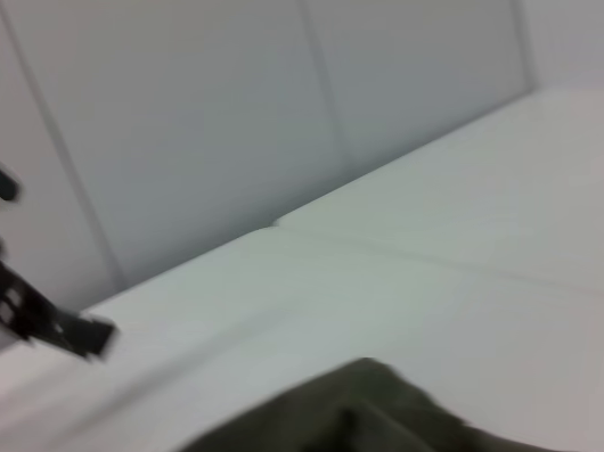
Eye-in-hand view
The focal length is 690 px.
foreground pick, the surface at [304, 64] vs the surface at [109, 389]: The surface at [109, 389]
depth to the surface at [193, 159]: 94 cm
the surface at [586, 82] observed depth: 114 cm
